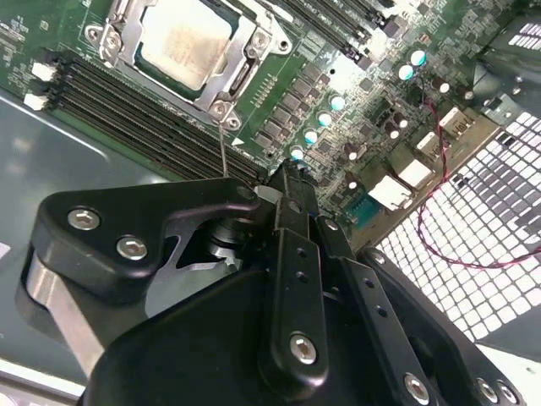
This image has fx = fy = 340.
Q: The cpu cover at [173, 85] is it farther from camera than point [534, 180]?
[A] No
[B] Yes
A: B
